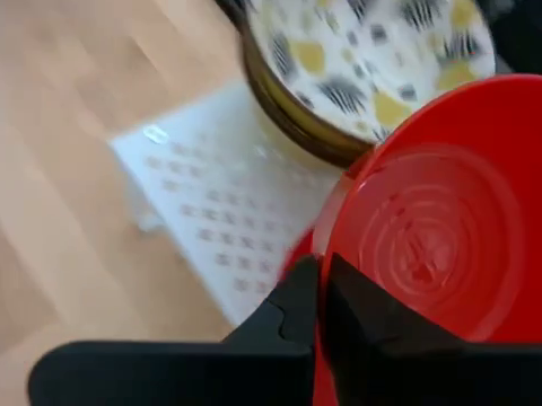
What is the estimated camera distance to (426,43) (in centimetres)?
19.9

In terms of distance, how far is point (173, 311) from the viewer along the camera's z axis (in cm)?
30.1

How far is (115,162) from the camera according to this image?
335 millimetres

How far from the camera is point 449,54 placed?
19.0 centimetres

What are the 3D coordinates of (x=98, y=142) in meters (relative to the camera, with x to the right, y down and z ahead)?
(-0.158, -0.055, 0.338)

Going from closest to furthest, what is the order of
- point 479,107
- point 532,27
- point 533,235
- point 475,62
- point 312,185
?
1. point 479,107
2. point 533,235
3. point 475,62
4. point 312,185
5. point 532,27

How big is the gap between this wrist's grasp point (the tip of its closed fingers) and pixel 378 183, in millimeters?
47

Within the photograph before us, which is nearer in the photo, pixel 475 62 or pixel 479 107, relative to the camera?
pixel 479 107

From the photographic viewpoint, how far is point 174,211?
0.629 ft

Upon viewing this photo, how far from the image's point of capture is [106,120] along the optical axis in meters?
0.349

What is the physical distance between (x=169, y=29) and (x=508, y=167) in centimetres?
38.1

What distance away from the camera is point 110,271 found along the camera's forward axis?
30.0 centimetres

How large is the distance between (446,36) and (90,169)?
0.961ft

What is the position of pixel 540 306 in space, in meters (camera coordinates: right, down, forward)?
(0.112, 0.043, 0.148)

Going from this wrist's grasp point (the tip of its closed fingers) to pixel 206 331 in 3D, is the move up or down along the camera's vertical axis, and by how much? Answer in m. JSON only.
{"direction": "down", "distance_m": 0.087}

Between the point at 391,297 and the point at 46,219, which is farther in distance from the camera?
the point at 46,219

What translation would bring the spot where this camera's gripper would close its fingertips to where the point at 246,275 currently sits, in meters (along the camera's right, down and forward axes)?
(-0.025, 0.019, 0.081)

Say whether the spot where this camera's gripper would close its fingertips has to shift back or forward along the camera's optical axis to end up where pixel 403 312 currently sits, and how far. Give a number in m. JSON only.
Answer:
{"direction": "back", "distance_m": 0.041}

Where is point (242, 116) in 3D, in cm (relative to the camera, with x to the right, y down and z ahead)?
(-1.8, -5.3, 22.6)

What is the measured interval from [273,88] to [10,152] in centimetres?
27.6

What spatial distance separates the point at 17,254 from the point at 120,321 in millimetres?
96

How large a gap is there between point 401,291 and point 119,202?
259 millimetres

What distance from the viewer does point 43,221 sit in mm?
301

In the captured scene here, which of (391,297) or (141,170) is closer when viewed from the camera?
(391,297)

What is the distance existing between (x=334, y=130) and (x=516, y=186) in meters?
0.077

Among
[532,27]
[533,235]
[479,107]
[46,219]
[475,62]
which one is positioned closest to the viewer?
[479,107]

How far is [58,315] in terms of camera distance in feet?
0.914
